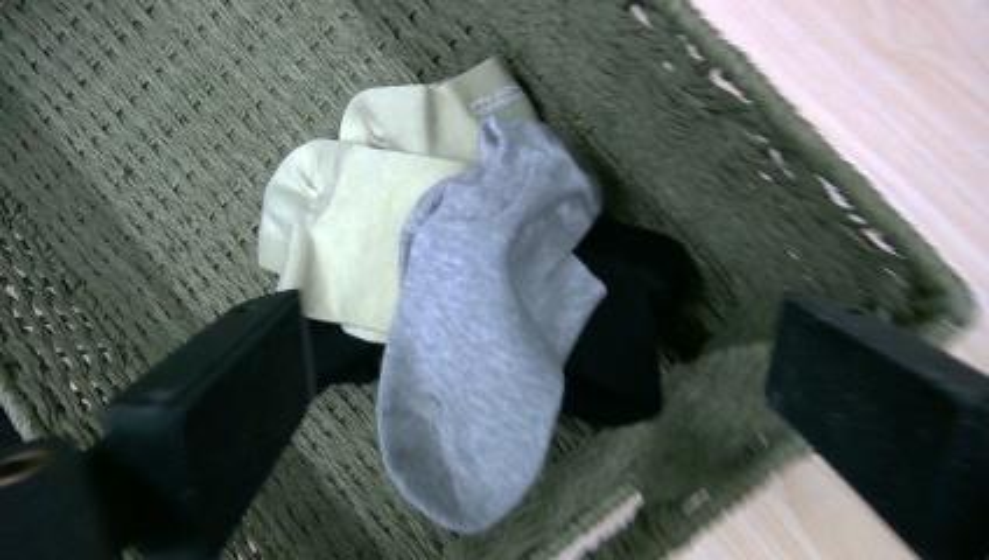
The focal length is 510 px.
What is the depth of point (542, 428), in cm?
17.2
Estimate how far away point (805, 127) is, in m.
0.116
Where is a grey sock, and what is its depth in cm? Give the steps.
Pixel: (502, 295)
Endpoints: (417, 505), (550, 131)
Apparent span = √((550 - 417)² + (505 - 131)²) = 397 px
Actual span ≈ 13.9 cm
Distance from the camera = focal length · actual span / apparent span = 510 · 13.9 / 397 = 17.9 cm
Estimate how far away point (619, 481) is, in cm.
16.9
